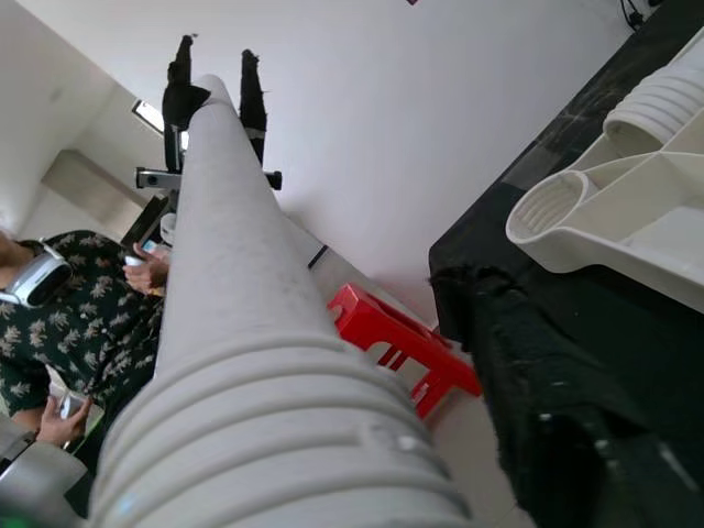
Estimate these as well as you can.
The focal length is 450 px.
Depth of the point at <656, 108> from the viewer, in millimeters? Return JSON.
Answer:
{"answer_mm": 331}
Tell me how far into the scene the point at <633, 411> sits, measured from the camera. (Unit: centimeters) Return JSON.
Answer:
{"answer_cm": 7.2}
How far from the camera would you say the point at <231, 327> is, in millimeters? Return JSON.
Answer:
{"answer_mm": 101}
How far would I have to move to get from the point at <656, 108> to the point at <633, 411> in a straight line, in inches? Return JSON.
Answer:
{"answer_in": 13.6}
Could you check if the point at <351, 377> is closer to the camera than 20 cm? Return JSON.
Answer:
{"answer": true}
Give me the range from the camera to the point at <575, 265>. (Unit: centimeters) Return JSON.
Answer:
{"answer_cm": 32.6}
